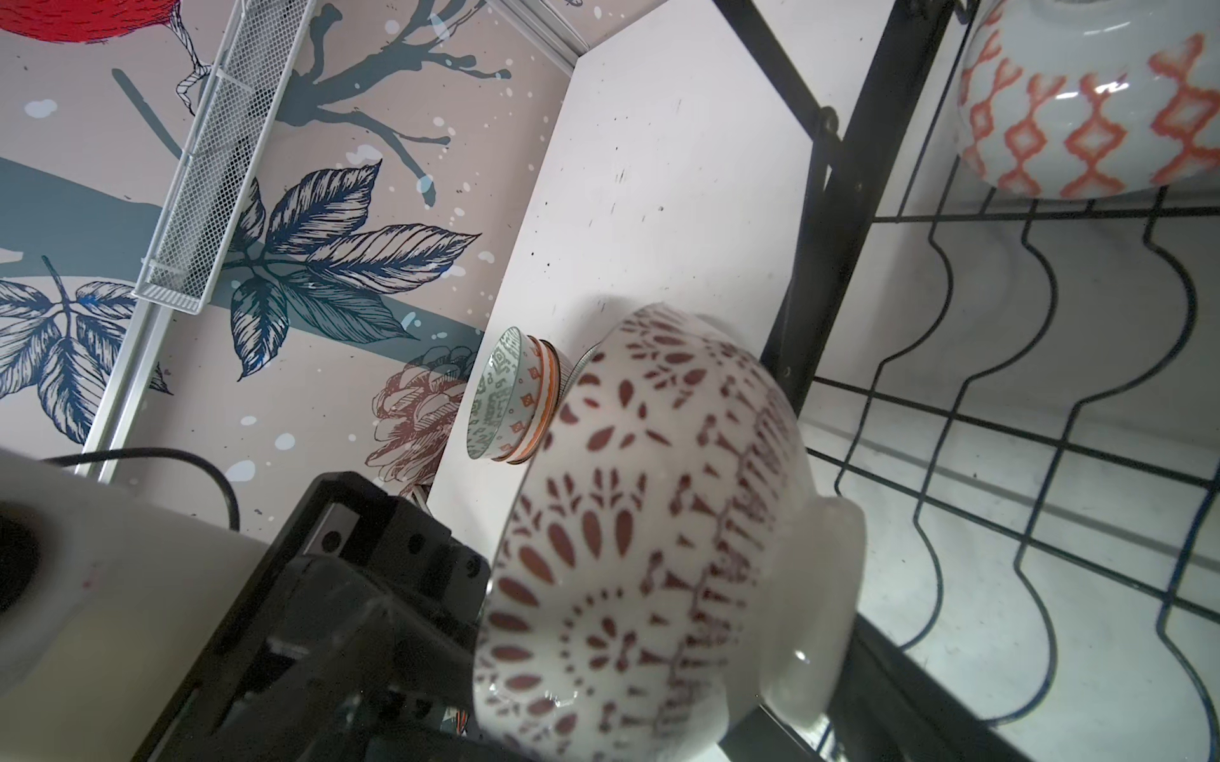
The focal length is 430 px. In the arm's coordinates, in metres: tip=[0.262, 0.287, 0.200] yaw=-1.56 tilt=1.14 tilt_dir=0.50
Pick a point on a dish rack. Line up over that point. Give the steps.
Dish rack: pixel (1018, 655)
Going straight down, the gripper lands at: (609, 620)
Offset right in the picture ≈ 0.048 m
Offset up in the picture ≈ -0.012 m
Picture right, in the arm's axes = (cos(yaw), sin(yaw)) = (cos(-1.56), sin(-1.56)) = (0.011, -1.000)
Picture up, in the arm's axes = (-sin(yaw), cos(yaw)) = (1.000, 0.011)
Move = offset right * picture right + offset up * picture up = 0.048 * (0.011, -1.000) + (-0.012) * (1.000, 0.011) = (-0.011, -0.048) m
New position = tip + move = (0.262, 0.287) + (-0.011, -0.048) = (0.251, 0.239) m
Length of the move = sqrt((-0.011)^2 + (-0.048)^2) = 0.049 m
Lined up before moving (within 0.02 m)? 0.049 >= 0.02, so no
